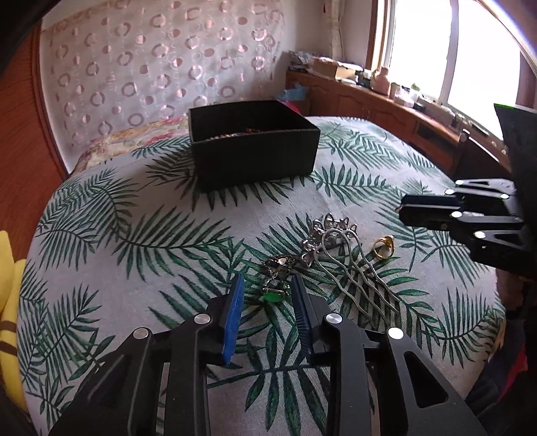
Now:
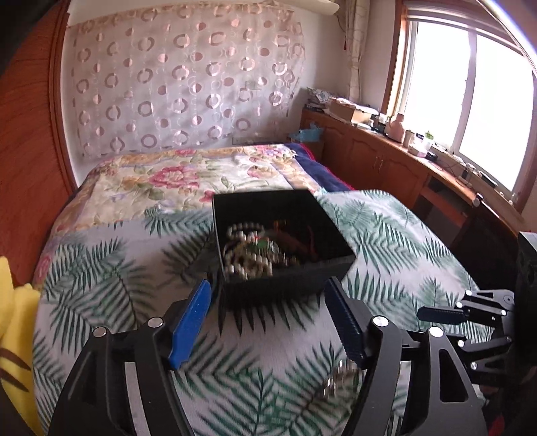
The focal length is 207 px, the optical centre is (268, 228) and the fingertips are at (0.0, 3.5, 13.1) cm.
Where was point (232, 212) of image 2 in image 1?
[208, 124]
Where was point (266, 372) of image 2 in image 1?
[237, 240]
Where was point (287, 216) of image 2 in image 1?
[260, 125]
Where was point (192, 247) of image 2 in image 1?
[173, 158]
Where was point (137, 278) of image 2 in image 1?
[122, 187]
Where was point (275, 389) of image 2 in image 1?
[246, 256]
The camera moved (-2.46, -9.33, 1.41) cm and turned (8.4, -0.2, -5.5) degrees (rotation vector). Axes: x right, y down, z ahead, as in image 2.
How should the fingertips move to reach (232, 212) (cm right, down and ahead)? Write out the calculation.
Same point in image 1: (208, 124)
Lens distortion: too large to triangulate
Depth ≈ 25.8 cm
Right of the camera = (x − centre x) × depth ÷ focal length = (232 − 268) × 25.8 ÷ 207 = -4.5 cm
Down from the camera = (y − centre y) × depth ÷ focal length = (212 − 228) × 25.8 ÷ 207 = -2.0 cm
Offset = (right, down, depth) − fingertips = (-4.5, -2.0, 25.8) − (0.0, 3.5, 13.1) = (-4.5, -5.5, 12.7) cm
Is that point where the fingertips would close? no
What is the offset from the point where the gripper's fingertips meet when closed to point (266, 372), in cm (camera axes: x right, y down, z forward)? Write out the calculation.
Same point in image 1: (237, 240)
Lens distortion: too large to triangulate
Depth ≈ 14.7 cm
Right of the camera ≈ -0.1 cm
Down from the camera ≈ 12.4 cm
Offset = (right, down, depth) − fingertips = (-0.1, 12.4, 14.7) − (0.0, 3.5, 13.1) = (-0.1, 8.9, 1.6) cm
Is that point where the fingertips would close? no
